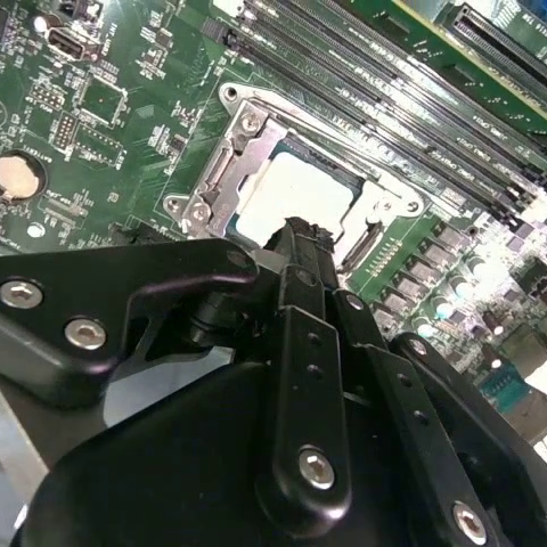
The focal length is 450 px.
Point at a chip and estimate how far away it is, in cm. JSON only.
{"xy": [288, 194], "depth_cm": 19.6}
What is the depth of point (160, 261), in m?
0.094
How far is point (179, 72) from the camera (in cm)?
18.1
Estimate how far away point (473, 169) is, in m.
0.194
